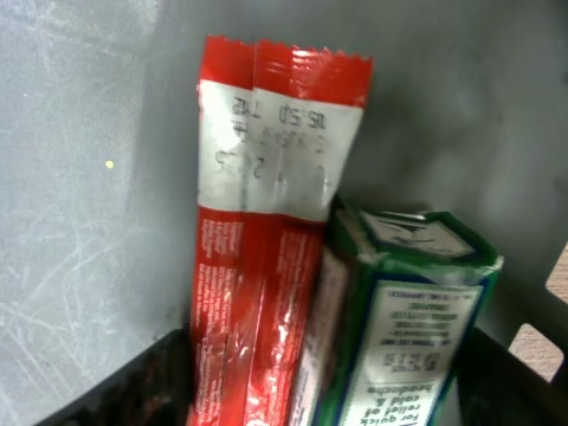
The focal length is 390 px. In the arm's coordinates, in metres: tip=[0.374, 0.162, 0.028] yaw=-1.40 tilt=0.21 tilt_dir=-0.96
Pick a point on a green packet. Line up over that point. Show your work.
Green packet: pixel (399, 374)
Going straight down, the gripper lands at: (323, 349)
Gap right in the picture ≈ 0.012 m
Gap up in the picture ≈ 0.008 m, after correcting for the viewing angle (in raw pixels, the point is below the landing spot)
Picture right, in the arm's axes = (cos(yaw), sin(yaw)) = (cos(-1.40), sin(-1.40)) = (0.170, -0.985)
Picture up, in the arm's axes = (-sin(yaw), cos(yaw)) = (0.985, 0.170)
Move = gap right × picture right + gap up × picture up = 0.012 × (0.170, -0.985) + 0.008 × (0.985, 0.170) = (0.010, -0.010) m
Goal = tip + move = (0.374, 0.162) + (0.010, -0.010) = (0.384, 0.152) m
Length of the move = √(0.010² + (-0.010)²) = 0.014 m
Lined up before moving (within 0.02 m)? 0.014 < 0.02, so yes
